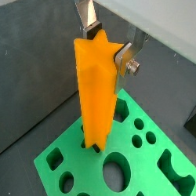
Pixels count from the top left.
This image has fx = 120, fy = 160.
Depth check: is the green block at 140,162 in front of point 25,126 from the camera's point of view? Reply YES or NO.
YES
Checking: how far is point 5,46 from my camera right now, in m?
About 0.263 m.
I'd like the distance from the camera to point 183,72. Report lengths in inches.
Maybe 16.7 in.
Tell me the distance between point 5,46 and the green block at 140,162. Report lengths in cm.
Somewhere around 33.7 cm.
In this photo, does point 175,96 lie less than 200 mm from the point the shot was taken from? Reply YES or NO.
NO
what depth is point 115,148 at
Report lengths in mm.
246 mm from the camera.
